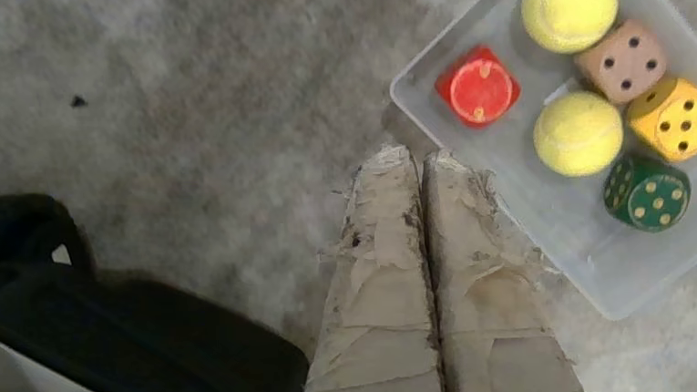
Operator: distance from camera to the spot at (x=606, y=370)? I need it in centimeters. Answer in JSON.
Robot: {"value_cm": 56.0}
Operator: distance from camera to the beige die at pixel (x=621, y=60)? I need it in centimeters. Answer in JSON.
Robot: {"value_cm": 41.2}
Operator: distance from camera to the yellow die at pixel (x=673, y=118)? I need it in centimeters. Answer in JSON.
Robot: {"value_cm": 42.3}
Operator: distance from camera to the dark green die at pixel (x=645, y=191)? I need it in centimeters. Answer in JSON.
Robot: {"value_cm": 44.4}
Operator: distance from camera to the spot at (x=544, y=132)? I need it in centimeters. Answer in JSON.
Robot: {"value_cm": 44.2}
